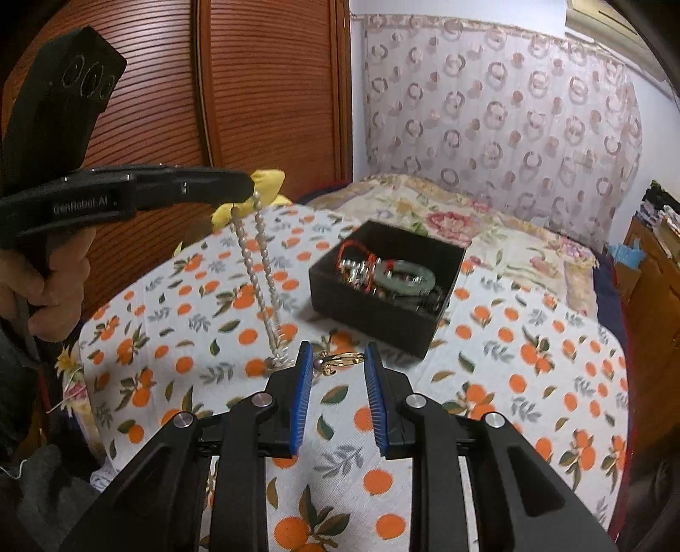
Measured point to point, the orange-print cloth at (x=531, y=382) and the black box at (x=382, y=314) are 7 in apart.
Measured point to point, the point at (x=343, y=140) and the point at (x=219, y=340) are 53 in apart.
Taking depth into account, the point at (x=418, y=136) and the point at (x=455, y=195) are 34 in apart.
Seen from the camera, the point at (x=463, y=184) lies further off than the black box at (x=382, y=314) by about 62 in.
The point at (x=385, y=288) and the point at (x=463, y=184) sit about 77 in from each other.
In this photo, of the point at (x=147, y=140) and the orange-print cloth at (x=531, y=382), the one closer to the camera is the orange-print cloth at (x=531, y=382).
Looking at the point at (x=455, y=195) and the point at (x=418, y=136), the one further back is the point at (x=418, y=136).
